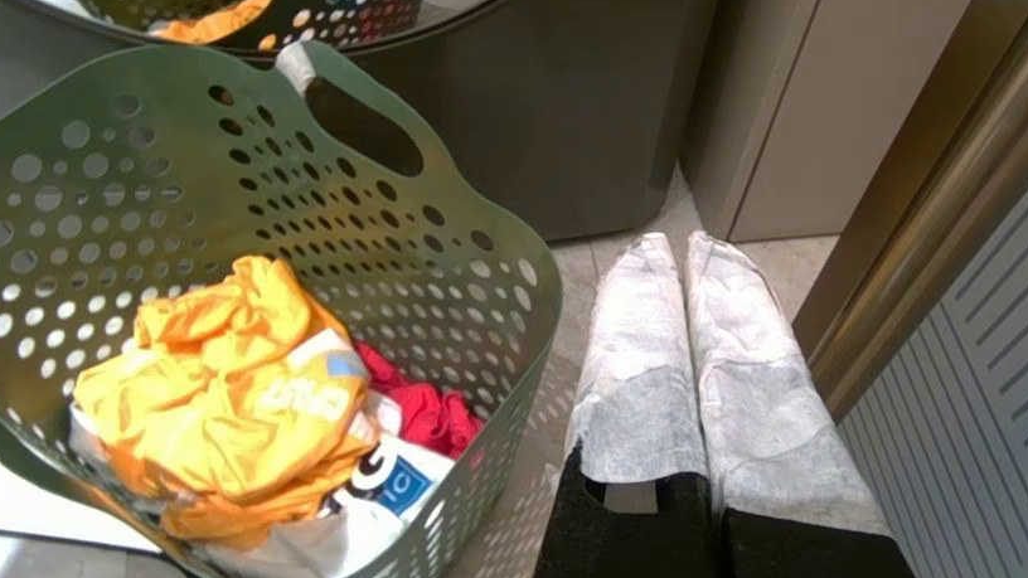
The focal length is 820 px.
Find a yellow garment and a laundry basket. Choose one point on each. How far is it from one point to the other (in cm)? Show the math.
Yellow garment: pixel (221, 412), depth ≈ 63.2 cm
Laundry basket: pixel (164, 170), depth ≈ 64.2 cm
Gap in the image plane ≈ 19.6 cm
Depth gap = 64.2 - 63.2 = 1.0 cm
Straight-line distance = √(gap in the image plane² + depth gap²) = √(19.6² + 1.0²) = 19.6 cm
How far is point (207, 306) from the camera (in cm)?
67.8
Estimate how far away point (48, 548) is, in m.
0.672
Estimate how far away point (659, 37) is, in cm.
68.3
